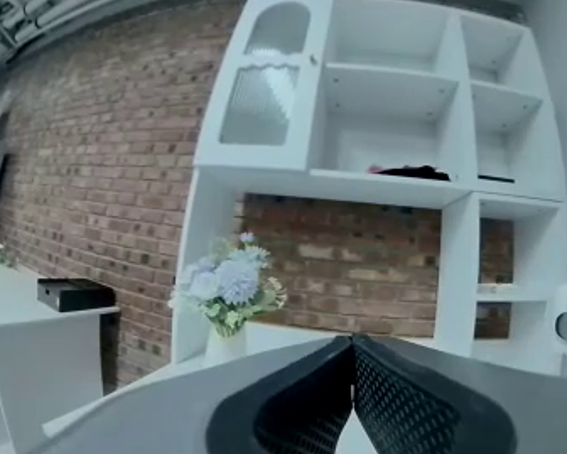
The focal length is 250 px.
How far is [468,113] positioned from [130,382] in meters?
1.533

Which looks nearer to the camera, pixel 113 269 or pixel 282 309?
pixel 282 309

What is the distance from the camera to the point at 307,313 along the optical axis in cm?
82.3

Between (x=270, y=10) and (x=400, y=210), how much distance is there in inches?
30.72

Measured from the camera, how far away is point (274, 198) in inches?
35.15

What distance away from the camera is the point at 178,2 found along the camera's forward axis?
121.5 centimetres

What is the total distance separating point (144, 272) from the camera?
0.994 metres

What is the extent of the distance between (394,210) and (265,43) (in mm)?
661

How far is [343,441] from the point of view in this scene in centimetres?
35.1

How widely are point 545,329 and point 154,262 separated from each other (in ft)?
4.273

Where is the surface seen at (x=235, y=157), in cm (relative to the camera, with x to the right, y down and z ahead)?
(-11.8, -16.4, 60.7)

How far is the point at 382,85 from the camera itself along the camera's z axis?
62.0cm

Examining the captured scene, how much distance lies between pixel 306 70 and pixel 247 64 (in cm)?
17.3

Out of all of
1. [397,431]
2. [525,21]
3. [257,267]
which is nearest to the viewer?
[397,431]

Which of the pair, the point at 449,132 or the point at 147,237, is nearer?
the point at 449,132

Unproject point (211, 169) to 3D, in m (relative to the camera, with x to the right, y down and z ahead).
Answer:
(-0.186, -0.145, 0.651)

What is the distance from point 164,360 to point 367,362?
3.553ft

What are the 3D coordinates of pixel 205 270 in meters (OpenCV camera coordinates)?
(-0.112, 0.063, 0.367)

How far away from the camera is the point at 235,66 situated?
64.6cm

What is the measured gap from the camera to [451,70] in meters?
0.564

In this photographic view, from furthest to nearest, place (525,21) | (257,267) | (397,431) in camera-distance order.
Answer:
(525,21), (257,267), (397,431)

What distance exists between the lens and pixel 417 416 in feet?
0.199

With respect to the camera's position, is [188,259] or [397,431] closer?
[397,431]
